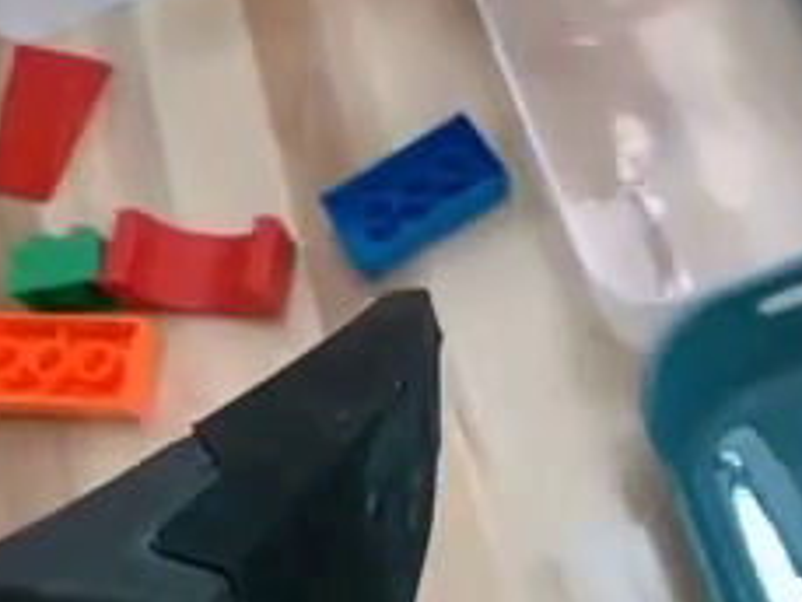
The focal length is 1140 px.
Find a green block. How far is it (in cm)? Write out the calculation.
Location: (57, 260)
Edges: (12, 269), (99, 269)
Apparent size = 99 - 12 = 87 px
Physical size ~ 3.2 cm
Distance = focal length * physical size / apparent size = 1140 * 3.2 / 87 = 41.9 cm
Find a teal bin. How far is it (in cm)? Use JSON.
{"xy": [796, 365], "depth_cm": 40.2}
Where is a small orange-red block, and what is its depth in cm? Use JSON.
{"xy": [43, 365], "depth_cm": 40.1}
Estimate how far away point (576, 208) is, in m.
0.444
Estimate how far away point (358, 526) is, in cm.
8.2
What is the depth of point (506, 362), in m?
0.416
